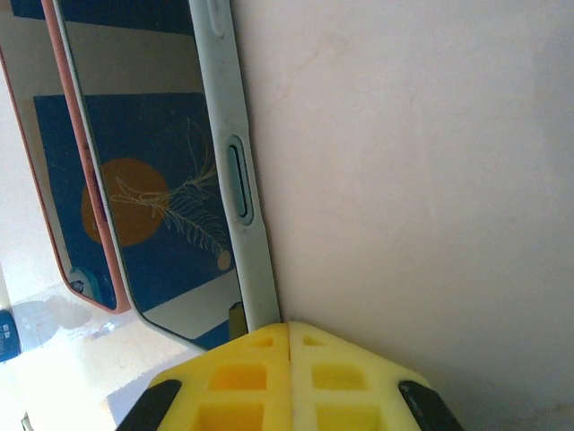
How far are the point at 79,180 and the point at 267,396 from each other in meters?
0.134

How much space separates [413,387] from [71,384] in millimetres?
316

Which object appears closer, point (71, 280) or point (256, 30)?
point (256, 30)

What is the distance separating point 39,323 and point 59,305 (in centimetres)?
9.2

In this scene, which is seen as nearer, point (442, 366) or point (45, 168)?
point (442, 366)

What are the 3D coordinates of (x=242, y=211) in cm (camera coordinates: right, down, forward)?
(-1.0, -0.1, 8.6)

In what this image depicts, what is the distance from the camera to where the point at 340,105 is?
0.070 metres

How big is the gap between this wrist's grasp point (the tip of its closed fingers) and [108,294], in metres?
0.098

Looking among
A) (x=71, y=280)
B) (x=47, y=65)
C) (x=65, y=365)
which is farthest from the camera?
(x=65, y=365)

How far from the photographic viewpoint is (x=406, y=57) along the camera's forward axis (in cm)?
6.0

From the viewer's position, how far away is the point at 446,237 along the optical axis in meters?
0.062

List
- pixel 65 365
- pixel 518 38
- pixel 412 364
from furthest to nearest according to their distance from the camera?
pixel 65 365, pixel 412 364, pixel 518 38

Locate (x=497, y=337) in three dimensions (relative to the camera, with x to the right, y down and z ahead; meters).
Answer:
(0.037, 0.021, 0.061)

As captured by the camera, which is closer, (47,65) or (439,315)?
(439,315)

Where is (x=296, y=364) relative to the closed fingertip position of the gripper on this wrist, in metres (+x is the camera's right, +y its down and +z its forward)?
(0.001, -0.004, -0.024)

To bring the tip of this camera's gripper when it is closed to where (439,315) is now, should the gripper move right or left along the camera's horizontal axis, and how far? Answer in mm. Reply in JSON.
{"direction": "right", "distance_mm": 28}

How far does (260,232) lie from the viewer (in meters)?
0.089

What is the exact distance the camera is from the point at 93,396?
0.246 metres

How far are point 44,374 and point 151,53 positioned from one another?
386 millimetres

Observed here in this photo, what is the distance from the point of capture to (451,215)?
61 mm

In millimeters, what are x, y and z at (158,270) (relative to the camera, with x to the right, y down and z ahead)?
(-44, 19, 121)

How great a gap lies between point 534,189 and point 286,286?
5.9 centimetres

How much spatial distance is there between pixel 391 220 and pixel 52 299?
0.911ft

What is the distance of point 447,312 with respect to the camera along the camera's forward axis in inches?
2.58

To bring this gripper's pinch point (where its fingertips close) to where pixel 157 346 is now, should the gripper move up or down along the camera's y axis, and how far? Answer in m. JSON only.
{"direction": "down", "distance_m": 0.023}

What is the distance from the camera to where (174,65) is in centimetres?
9.9

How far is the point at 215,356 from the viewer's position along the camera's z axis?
2.88 inches
